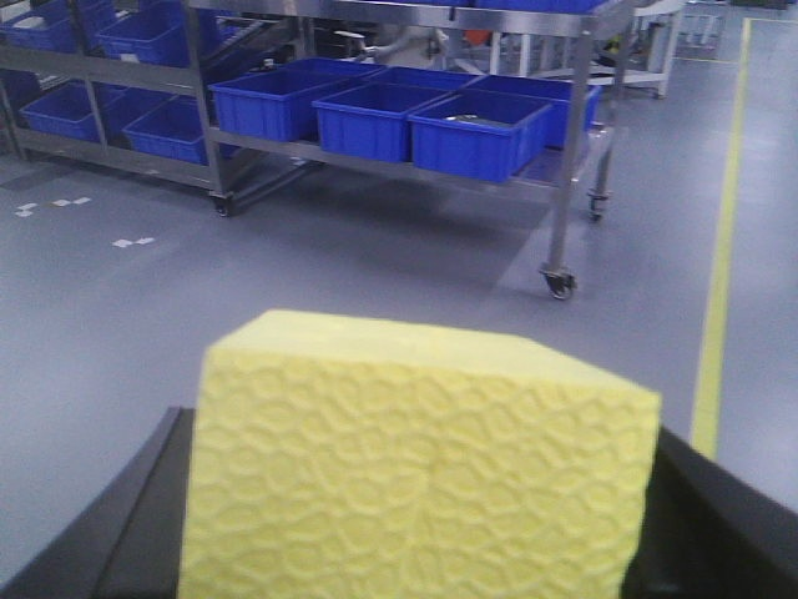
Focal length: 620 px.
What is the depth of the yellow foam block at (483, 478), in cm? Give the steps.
Actual size ≈ 5.5 cm
Endpoints: (192, 451), (642, 494)
Size in the image = √((642 - 192)² + (494 - 451)²) = 452 px
Depth = focal length · actual size / size in the image = 620 · 5.5 / 452 = 7.5 cm
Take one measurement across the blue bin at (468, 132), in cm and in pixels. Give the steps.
Actual size ≈ 44.4 cm
Endpoints: (412, 123), (542, 144)
Size in the image = √((542 - 412)² + (144 - 123)²) = 132 px
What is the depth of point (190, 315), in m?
1.97
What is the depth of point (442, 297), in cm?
203.9
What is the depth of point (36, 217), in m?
2.57
